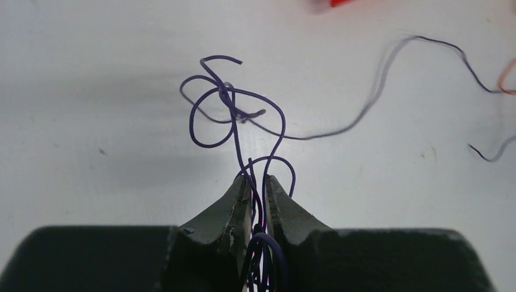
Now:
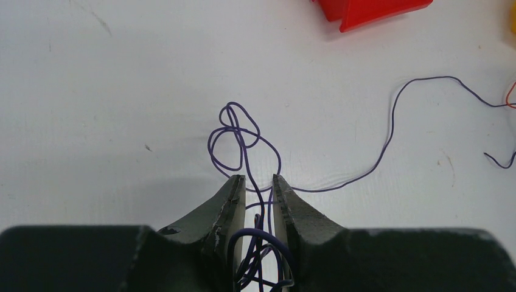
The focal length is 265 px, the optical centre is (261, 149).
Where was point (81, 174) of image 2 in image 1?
[24, 183]
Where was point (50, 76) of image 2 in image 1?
out of view
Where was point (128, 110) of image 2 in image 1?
[72, 106]
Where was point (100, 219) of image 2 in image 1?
hidden
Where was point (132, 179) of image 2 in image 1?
[87, 186]
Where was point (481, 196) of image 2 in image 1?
[458, 187]
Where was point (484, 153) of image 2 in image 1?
[468, 145]
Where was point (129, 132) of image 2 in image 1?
[78, 133]
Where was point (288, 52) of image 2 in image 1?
[267, 28]
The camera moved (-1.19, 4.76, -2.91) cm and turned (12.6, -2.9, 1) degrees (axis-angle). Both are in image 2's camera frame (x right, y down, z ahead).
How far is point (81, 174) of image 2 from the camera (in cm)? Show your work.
Same point in image 1: (24, 183)
Lens distortion: small
Without the rotation = (24, 183) rotated by (-12.6, 2.9, -1) degrees = (36, 246)
Parallax in y = 246 - 174 = 72 px
Pixels from centre = 246 - 149 = 97 px
Depth = (focal length · move down - pixels from centre · move ahead) / parallax = (265 · 4.76 - 97 · (-2.91)) / 72 = (1261.4 - (-282.27)) / 72 = 1543.67 / 72 = 21.4 cm
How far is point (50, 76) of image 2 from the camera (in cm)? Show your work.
Same point in image 1: out of view, so can't triangulate
Depth ≈ 21.8 cm
